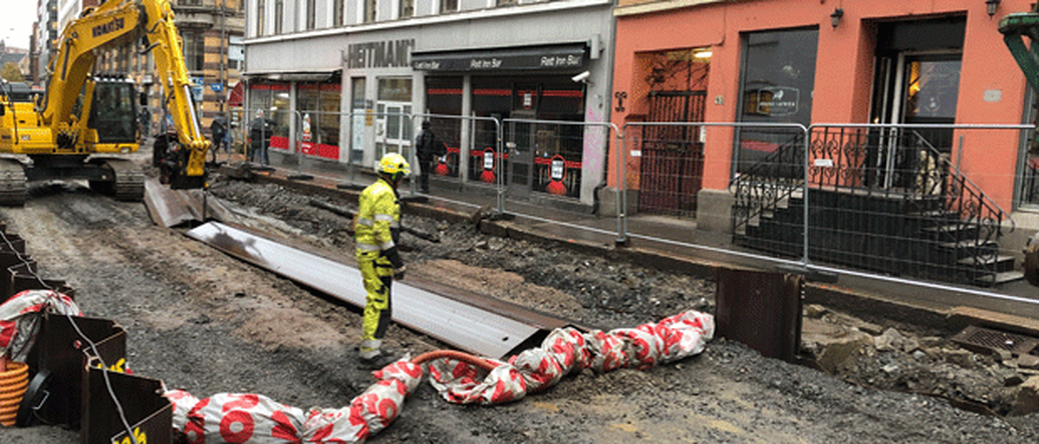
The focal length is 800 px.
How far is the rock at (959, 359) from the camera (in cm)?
718.4
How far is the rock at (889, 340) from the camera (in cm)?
768.8
